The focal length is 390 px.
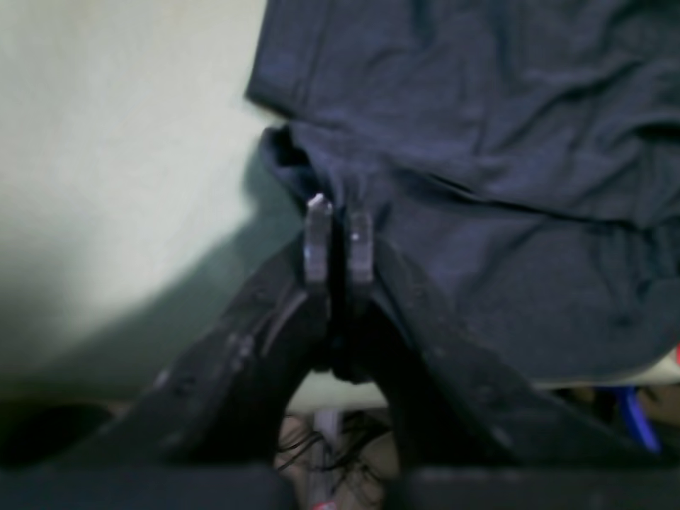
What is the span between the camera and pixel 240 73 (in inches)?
5.40

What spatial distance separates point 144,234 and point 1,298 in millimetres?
40

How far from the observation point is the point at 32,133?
0.359ft

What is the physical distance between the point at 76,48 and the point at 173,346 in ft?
0.313

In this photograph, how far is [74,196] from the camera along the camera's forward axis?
0.374ft

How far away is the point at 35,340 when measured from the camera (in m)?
0.110

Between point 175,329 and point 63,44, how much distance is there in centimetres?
9.1

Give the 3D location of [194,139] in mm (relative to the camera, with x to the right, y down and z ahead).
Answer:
(-49, -39, 130)

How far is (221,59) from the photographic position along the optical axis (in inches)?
5.32

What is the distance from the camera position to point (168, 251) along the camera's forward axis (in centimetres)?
12.5

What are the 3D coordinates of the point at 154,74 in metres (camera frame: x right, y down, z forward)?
(-0.060, -0.059, 0.125)

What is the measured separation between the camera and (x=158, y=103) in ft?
0.412

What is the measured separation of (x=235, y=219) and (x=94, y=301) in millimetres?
49

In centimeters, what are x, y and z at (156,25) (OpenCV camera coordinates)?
(-6.0, -7.5, 12.7)

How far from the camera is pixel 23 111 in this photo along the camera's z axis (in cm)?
10.9

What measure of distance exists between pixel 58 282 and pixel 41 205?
23 millimetres

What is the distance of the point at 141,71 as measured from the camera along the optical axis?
12.4cm

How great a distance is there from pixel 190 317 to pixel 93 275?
3.1 cm
